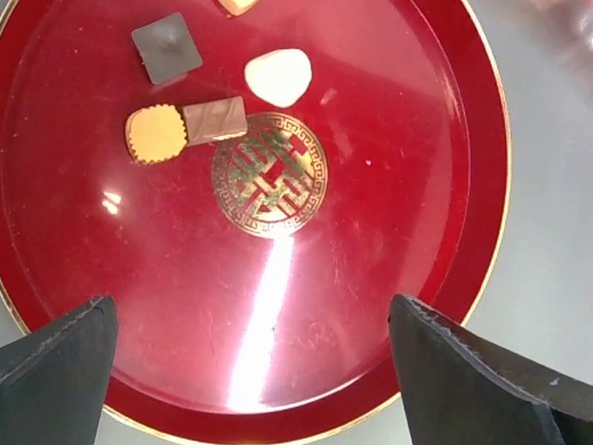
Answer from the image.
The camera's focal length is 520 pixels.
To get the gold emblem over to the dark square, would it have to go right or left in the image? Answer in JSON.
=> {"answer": "left"}
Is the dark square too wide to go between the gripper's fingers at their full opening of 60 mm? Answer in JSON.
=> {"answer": false}
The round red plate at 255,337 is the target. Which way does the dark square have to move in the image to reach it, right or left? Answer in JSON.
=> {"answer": "right"}
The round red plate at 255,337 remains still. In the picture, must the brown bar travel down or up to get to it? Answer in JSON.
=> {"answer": "down"}
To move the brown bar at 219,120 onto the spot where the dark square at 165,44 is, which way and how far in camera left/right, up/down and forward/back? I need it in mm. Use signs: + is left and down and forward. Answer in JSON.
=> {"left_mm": 25, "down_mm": -33, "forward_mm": -15}
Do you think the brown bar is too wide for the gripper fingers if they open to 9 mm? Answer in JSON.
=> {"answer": true}
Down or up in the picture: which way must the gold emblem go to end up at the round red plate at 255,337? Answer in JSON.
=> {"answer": "down"}
